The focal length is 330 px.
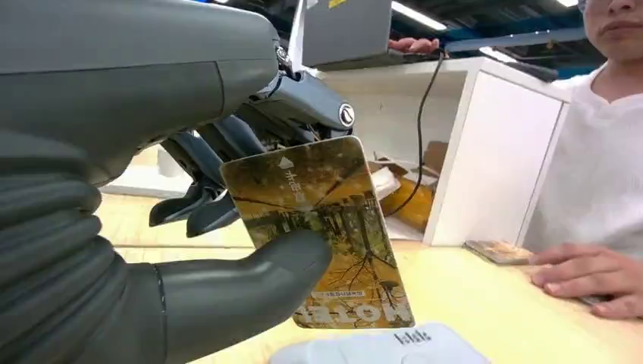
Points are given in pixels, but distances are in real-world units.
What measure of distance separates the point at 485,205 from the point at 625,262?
0.516 ft

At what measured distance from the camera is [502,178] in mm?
464

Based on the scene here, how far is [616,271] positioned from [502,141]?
19.4 cm

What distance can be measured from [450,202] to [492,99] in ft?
0.467

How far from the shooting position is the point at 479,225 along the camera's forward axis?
1.545 ft

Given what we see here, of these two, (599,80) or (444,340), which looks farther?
(599,80)

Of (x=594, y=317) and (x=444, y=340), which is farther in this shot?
(x=594, y=317)

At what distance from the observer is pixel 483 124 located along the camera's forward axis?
0.425 meters

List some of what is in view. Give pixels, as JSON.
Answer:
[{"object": "card", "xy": [321, 236]}]

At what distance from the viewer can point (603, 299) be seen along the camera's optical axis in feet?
1.201

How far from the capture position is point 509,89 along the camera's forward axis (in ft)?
1.399

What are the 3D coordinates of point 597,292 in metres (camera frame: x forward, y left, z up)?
(0.350, -0.298, -0.116)

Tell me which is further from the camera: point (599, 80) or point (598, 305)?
point (599, 80)

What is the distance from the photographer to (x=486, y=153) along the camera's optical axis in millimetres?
440

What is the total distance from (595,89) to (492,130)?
393 mm

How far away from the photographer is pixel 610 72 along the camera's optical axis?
61.8cm

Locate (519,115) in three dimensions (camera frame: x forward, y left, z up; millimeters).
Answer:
(446, -271, 94)

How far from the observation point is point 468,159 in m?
0.430
